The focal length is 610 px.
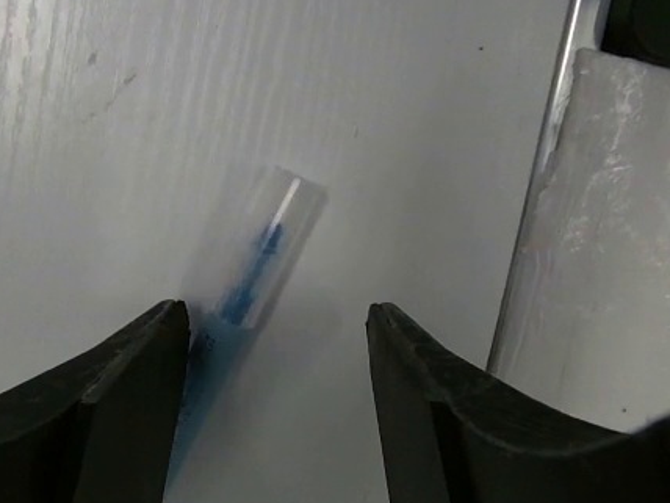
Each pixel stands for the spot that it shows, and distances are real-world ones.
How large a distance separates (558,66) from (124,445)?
5.14 inches

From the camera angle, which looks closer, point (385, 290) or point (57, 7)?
point (57, 7)

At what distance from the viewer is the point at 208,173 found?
14.4 cm

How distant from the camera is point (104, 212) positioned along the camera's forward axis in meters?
0.142

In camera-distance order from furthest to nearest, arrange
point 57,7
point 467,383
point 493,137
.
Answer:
point 493,137 > point 57,7 > point 467,383

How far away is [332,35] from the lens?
14.4 cm

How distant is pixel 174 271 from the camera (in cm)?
14.7

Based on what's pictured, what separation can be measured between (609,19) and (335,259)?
0.294 ft

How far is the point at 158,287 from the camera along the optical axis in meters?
0.147

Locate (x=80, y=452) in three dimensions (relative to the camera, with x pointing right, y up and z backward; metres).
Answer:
(-0.032, -0.026, -0.076)

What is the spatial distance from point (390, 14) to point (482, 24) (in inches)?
0.90

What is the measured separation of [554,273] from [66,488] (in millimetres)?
126

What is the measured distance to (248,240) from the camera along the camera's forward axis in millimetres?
148

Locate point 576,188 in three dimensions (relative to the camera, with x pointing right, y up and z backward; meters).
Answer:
(0.061, 0.016, -0.158)

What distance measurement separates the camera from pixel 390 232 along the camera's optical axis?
0.505 ft

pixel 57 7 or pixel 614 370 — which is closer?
pixel 57 7

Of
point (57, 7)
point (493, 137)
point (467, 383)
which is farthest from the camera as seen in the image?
point (493, 137)

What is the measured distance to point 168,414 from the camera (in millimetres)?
127

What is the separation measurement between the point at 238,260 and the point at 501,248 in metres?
0.067

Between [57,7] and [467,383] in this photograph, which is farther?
[57,7]

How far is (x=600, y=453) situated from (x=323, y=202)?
0.112 meters

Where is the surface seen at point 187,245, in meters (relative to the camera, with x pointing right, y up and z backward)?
(-0.036, 0.002, -0.146)

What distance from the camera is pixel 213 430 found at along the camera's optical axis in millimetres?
155
